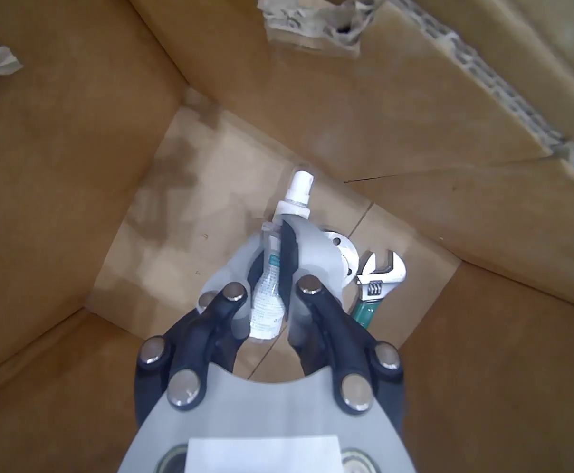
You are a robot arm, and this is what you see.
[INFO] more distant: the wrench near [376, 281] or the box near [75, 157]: the wrench
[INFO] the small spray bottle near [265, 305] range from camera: 0.160 m
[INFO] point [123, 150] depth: 0.138 m
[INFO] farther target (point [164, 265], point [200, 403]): point [164, 265]
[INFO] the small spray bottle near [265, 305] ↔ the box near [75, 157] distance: 0.139 m
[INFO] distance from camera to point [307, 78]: 0.077 m
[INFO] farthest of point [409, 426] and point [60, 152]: point [409, 426]
